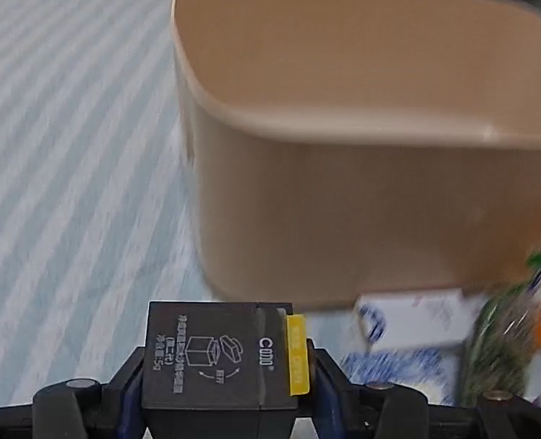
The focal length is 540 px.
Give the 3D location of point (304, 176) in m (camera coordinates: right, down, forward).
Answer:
(0.012, -0.016, 0.195)

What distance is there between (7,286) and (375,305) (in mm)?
185

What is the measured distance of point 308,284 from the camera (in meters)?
0.247

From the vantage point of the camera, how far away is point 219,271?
250 mm

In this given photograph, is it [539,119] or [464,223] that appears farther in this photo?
[539,119]

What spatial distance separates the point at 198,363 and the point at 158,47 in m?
0.377

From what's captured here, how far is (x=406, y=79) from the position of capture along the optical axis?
0.396 m

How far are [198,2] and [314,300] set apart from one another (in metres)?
0.191

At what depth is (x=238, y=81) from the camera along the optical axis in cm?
36.6

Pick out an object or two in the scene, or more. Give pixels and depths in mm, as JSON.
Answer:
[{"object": "white box", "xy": [411, 315], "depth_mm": 253}, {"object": "small black box", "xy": [219, 373], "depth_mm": 120}, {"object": "tan bin", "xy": [376, 180], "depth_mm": 201}]

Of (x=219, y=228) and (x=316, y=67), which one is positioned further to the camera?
(x=316, y=67)

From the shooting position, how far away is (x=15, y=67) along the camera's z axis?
0.391m

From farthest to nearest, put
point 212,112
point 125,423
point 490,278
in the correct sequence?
point 490,278 > point 212,112 > point 125,423

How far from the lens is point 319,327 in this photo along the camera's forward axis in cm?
26.0

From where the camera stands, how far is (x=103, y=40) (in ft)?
1.436

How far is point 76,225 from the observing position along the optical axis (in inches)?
11.21

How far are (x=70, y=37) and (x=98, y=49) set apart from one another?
3.8 cm

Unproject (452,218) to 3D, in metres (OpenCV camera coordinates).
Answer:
(0.080, -0.001, 0.226)
